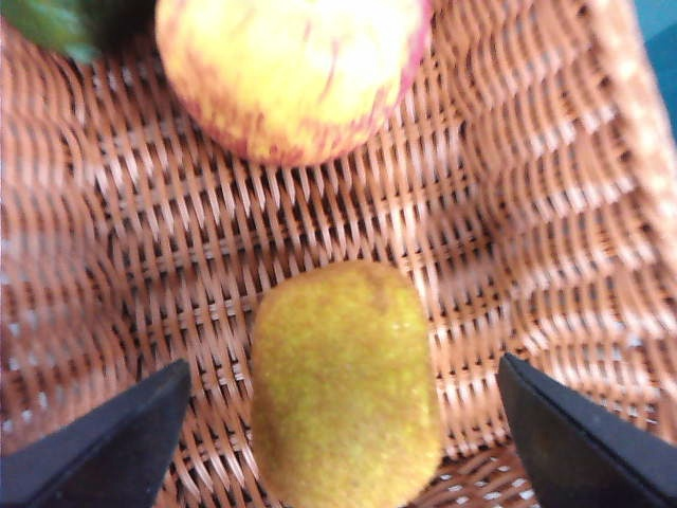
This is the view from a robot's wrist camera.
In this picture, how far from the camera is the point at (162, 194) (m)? About 0.161 m.
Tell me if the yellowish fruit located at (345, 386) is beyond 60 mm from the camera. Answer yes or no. Yes.
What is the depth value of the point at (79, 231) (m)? About 0.148 m.
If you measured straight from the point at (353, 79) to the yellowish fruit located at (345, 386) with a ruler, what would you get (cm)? About 7.2 cm.
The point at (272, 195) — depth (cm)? About 16.6 cm.
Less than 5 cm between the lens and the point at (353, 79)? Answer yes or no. No.
